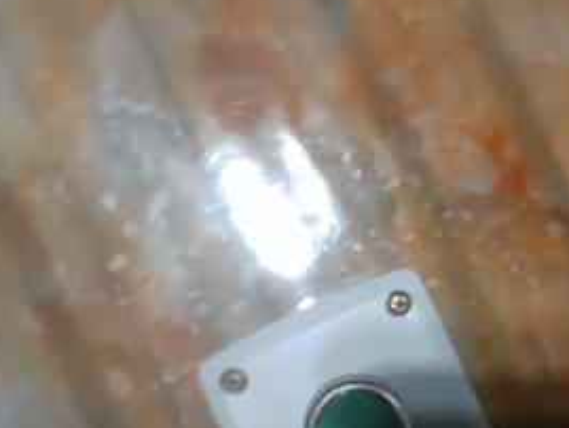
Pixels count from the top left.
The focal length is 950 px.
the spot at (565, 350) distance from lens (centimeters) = 34
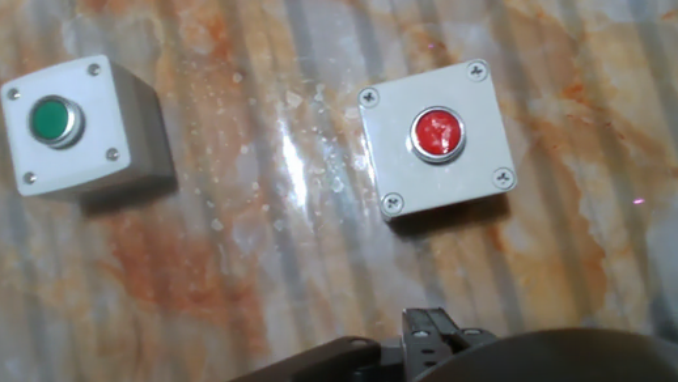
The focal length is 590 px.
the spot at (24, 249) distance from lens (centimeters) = 42
